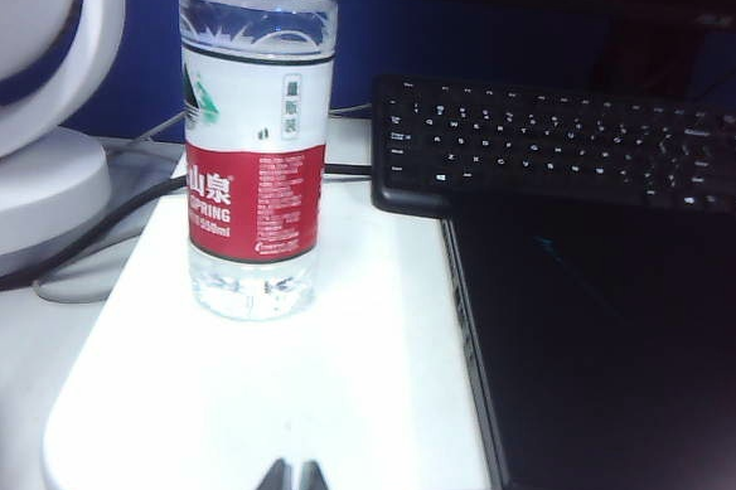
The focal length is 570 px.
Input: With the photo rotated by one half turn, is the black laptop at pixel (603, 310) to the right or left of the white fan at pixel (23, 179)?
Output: Left.
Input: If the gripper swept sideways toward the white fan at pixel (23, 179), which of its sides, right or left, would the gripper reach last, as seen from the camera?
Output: Left.
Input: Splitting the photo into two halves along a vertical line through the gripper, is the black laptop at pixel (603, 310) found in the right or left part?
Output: Right.
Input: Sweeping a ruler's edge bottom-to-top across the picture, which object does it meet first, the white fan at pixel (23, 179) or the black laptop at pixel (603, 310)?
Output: The black laptop.
